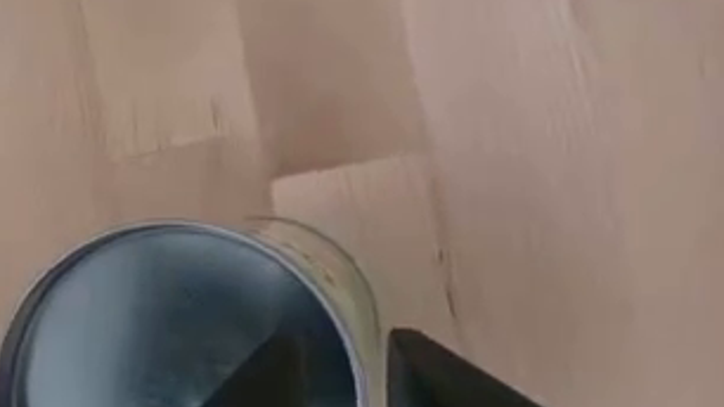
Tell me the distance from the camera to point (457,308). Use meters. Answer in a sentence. Its depth is about 0.224 m.
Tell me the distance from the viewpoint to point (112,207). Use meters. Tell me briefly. Around 0.228 m.
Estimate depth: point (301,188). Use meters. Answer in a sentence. The camera is 0.226 m from point (301,188).
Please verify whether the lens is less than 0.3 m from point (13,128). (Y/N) Y
